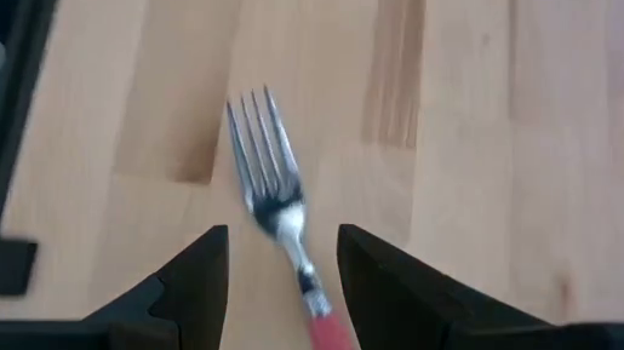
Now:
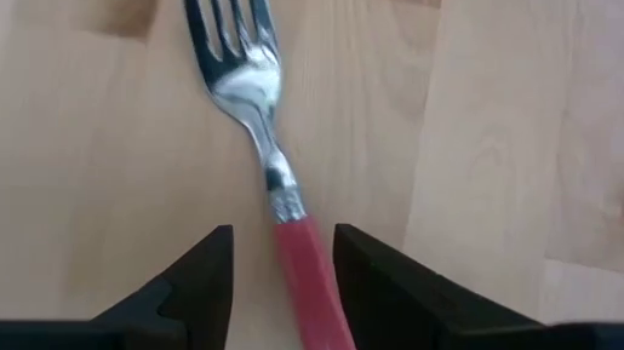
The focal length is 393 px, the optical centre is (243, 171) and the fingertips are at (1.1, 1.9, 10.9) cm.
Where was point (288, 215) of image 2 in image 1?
[318, 308]
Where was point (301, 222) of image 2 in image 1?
[328, 316]
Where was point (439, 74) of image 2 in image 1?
[418, 197]
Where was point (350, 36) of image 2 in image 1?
[353, 174]
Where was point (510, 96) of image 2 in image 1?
[471, 210]
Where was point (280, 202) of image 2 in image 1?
[312, 299]
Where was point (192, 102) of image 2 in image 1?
[241, 227]
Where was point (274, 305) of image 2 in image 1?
out of view
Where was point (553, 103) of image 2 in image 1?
[502, 214]
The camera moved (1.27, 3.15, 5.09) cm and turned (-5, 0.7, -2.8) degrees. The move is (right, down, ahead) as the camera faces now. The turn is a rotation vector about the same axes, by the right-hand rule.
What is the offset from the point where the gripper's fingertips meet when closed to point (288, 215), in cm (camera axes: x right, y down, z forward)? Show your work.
In image 1: (318, 308)
Lens distortion: small
Without the rotation = (318, 308) rotated by (5, -0.7, 2.8) degrees = (305, 274)
Parallax in y = 274 - 215 = 59 px
Pixels from centre = 274 - 171 = 103 px
Depth = (focal length * move down - pixels from centre * move ahead) / parallax = (393 * 3.15 - 103 * 5.09) / 59 = (1237.95 - 524.27) / 59 = 713.68 / 59 = 12.1 cm
Right of the camera = (x - centre x) * depth / focal length = (288 - 243) * 12.1 / 393 = 1.4 cm
Down from the camera = (y - centre y) * depth / focal length = (215 - 171) * 12.1 / 393 = 1.4 cm
From the fingertips = (right, down, depth) - fingertips = (1.4, 1.4, 12.1) - (1.1, 1.9, 10.9) = (0.3, -0.5, 1.2) cm
Between the fingers? maybe
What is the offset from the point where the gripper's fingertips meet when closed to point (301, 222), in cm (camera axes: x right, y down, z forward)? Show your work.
In image 1: (328, 316)
Lens distortion: small
Without the rotation = (328, 316) rotated by (5, -0.7, 2.8) degrees = (315, 282)
Parallax in y = 282 - 222 = 60 px
Pixels from centre = 282 - 171 = 111 px
Depth = (focal length * move down - pixels from centre * move ahead) / parallax = (393 * 3.15 - 111 * 5.09) / 60 = (1237.95 - 564.99) / 60 = 672.96 / 60 = 11.2 cm
Right of the camera = (x - centre x) * depth / focal length = (301 - 243) * 11.2 / 393 = 1.7 cm
Down from the camera = (y - centre y) * depth / focal length = (222 - 171) * 11.2 / 393 = 1.5 cm
From the fingertips = (right, down, depth) - fingertips = (1.7, 1.5, 11.2) - (1.1, 1.9, 10.9) = (0.6, -0.4, 0.3) cm
Between the fingers? yes
